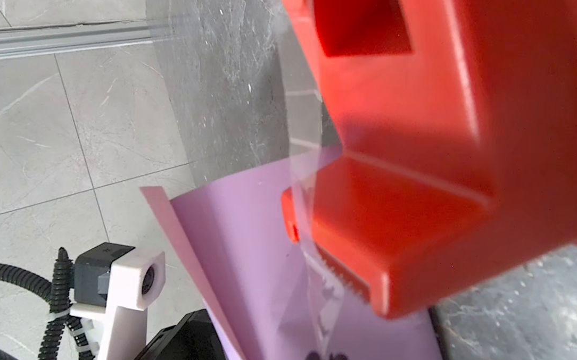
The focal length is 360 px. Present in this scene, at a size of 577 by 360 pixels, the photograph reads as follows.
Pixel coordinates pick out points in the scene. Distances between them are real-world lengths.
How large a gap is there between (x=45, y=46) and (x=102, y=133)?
18.2 centimetres

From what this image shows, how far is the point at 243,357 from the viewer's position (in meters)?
0.127

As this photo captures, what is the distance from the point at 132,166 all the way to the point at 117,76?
182 mm

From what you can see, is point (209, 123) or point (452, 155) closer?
point (452, 155)

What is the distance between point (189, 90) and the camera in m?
0.527

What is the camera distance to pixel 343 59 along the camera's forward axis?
78 mm

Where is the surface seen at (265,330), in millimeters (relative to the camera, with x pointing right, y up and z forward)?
(-7, -48, 128)

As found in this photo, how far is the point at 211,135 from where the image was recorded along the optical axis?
47.3 cm

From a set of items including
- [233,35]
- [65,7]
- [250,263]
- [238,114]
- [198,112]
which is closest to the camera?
[250,263]

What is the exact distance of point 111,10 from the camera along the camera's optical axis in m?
0.738

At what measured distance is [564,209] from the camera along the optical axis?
7.0cm

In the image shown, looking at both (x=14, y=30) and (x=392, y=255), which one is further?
(x=14, y=30)

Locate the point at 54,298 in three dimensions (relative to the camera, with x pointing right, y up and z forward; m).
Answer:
(-0.147, -0.070, 0.252)

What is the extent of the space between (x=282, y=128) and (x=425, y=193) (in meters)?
0.193

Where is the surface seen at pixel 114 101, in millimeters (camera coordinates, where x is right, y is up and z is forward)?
(-357, 155, 791)

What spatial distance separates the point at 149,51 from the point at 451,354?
84.1 cm

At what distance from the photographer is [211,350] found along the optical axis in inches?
12.00

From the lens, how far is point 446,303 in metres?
0.146

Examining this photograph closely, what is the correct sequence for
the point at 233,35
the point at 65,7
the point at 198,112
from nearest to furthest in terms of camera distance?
the point at 233,35
the point at 198,112
the point at 65,7

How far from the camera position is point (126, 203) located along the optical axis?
77.9 cm

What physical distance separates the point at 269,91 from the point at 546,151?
213 mm

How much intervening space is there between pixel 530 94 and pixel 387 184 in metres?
0.032
